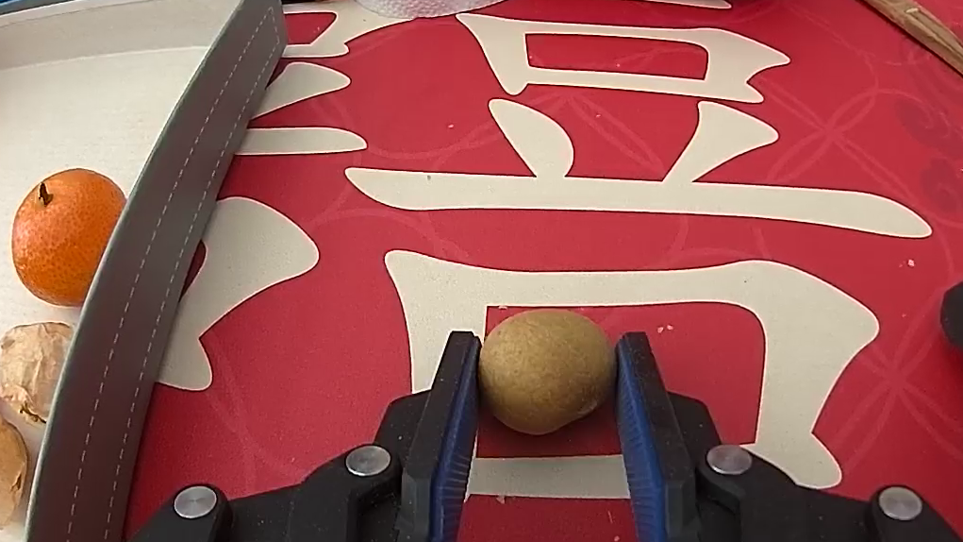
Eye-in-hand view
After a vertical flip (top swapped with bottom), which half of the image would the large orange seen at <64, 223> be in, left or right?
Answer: left
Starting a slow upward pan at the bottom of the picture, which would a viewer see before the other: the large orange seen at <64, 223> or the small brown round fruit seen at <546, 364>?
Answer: the small brown round fruit
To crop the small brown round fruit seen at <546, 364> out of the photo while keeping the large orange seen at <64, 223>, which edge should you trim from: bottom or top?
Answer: bottom
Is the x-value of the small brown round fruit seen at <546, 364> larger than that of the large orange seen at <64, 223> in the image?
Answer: yes
